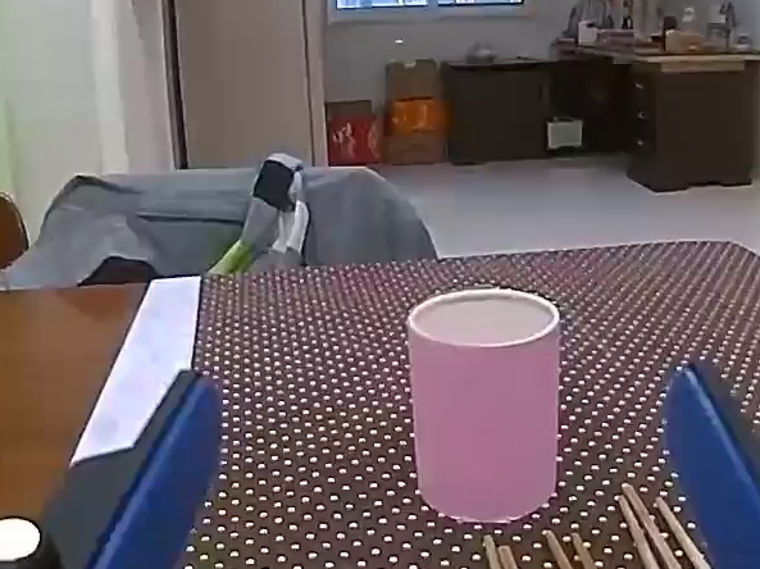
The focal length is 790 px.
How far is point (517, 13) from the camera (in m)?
4.937
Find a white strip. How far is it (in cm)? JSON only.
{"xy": [151, 359], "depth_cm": 58.7}
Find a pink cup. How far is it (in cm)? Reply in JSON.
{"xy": [486, 347], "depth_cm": 36.9}
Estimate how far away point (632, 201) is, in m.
3.713
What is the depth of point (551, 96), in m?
4.719
